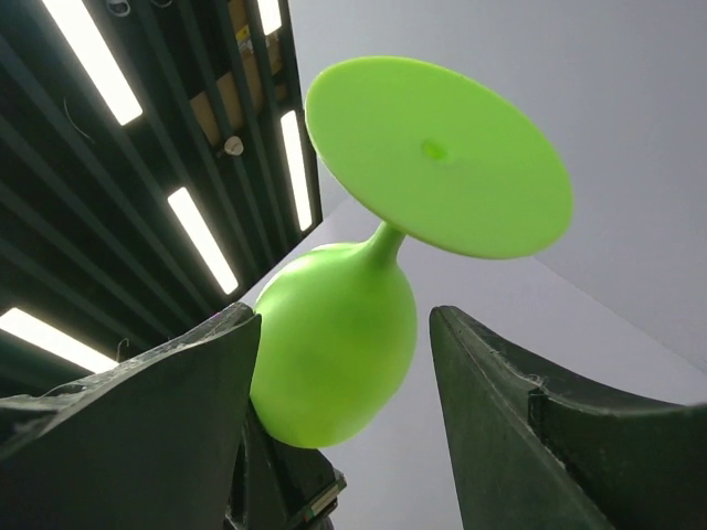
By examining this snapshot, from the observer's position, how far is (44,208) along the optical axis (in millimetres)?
1752

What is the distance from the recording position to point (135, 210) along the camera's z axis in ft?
6.896

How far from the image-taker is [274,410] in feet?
0.632

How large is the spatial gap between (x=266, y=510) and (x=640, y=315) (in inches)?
33.37

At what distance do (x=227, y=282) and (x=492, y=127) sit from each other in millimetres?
3198

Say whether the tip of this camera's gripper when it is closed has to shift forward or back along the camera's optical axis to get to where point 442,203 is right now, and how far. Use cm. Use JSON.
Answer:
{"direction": "back", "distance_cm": 4.7}

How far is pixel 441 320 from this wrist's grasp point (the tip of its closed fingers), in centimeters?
3.4

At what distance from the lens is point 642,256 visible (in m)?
0.723

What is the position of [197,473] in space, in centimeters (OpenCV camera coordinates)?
(-3.3, 4.6, 9.4)

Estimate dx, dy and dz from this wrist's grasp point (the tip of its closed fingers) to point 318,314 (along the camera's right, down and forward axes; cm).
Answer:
(-1.0, 0.1, 1.7)

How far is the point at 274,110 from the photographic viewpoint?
7.931ft

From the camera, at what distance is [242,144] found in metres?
2.383

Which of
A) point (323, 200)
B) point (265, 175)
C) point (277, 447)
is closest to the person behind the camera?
point (277, 447)

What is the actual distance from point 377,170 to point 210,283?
307.0cm

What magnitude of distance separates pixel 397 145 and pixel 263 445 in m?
0.171

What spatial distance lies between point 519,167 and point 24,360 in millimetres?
2677

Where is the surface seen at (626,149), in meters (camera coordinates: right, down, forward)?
(0.394, -0.160, 0.612)

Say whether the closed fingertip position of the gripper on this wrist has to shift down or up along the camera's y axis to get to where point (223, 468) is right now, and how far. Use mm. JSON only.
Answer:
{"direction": "down", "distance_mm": 36}

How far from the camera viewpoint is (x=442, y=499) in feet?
2.371

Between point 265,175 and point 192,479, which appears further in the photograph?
point 265,175

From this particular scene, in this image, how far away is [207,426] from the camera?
0.100 meters

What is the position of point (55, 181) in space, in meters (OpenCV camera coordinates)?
(-1.160, -0.316, 1.690)

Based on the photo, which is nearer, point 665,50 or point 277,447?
point 277,447

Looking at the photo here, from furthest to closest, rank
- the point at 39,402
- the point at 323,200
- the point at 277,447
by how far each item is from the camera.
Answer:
1. the point at 323,200
2. the point at 277,447
3. the point at 39,402

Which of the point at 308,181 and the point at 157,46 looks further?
the point at 308,181

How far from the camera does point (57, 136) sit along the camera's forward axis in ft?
5.295

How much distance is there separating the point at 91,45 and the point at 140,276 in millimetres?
1281
